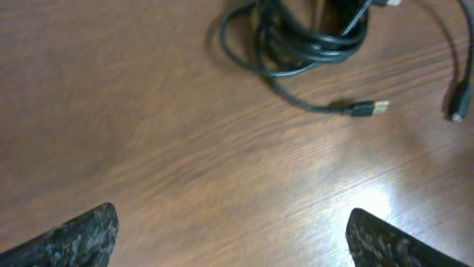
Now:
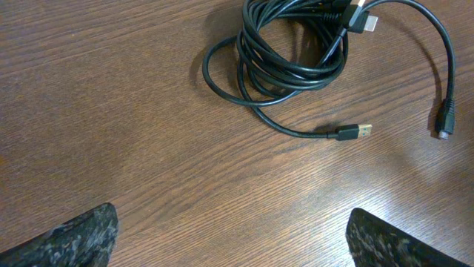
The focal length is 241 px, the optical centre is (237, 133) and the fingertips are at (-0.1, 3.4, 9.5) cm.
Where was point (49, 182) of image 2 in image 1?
[57, 144]
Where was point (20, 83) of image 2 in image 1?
[26, 39]
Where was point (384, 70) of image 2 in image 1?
[402, 49]
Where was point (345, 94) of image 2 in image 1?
[361, 71]
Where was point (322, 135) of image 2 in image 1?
[336, 111]
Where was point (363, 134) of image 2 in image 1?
[378, 112]
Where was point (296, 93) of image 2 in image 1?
[314, 65]
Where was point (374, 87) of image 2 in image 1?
[391, 65]
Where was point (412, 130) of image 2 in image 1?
[425, 112]
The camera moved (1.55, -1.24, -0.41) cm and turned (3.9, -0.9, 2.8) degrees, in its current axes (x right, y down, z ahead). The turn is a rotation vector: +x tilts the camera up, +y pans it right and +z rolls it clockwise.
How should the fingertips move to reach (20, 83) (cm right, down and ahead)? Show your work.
Match in image 1: (26, 39)
Lens distortion: small
With the camera's turn undone = (26, 39) rotated by (-3.9, 0.9, -2.8) degrees = (33, 68)
Parallax in y = 68 - 83 = -15 px
Pixels from centre = 68 - 133 = -65 px
Depth = (focal length × move down - pixels from centre × move ahead) / parallax = (241 × (-1.24) - (-65) × (-0.41)) / (-15) = (-298.84 - 26.65) / (-15) = -325.49 / (-15) = 21.7 cm
Right of the camera ≈ -19.8 cm
Down from the camera ≈ -4.6 cm
Offset = (right, down, depth) - fingertips = (-19.8, -4.6, 21.7) - (-0.1, 3.4, 9.5) = (-19.7, -8.0, 12.2) cm
Between the fingers? no
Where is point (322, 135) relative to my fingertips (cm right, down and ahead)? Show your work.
Match in image 1: (336, 111)
Lens distortion: small
With the camera's turn undone = (336, 111) rotated by (-3.9, 0.9, -2.8) degrees = (339, 122)
Parallax in x = 339 - 322 = 17 px
Pixels from centre = 339 - 237 = 102 px
Depth = (focal length × move right - pixels from centre × move ahead) / parallax = (241 × 1.55 - 102 × (-0.41)) / 17 = (373.55 - (-41.82)) / 17 = 415.37 / 17 = 24.4 cm
Right of the camera = (x - centre x) × depth / focal length = (322 - 237) × 24.4 / 241 = 8.6 cm
Down from the camera = (y - centre y) × depth / focal length = (135 - 133) × 24.4 / 241 = 0.2 cm
Offset = (right, down, depth) - fingertips = (8.6, 0.2, 24.4) - (-0.1, 3.4, 9.5) = (8.7, -3.2, 14.9) cm
Between the fingers? no
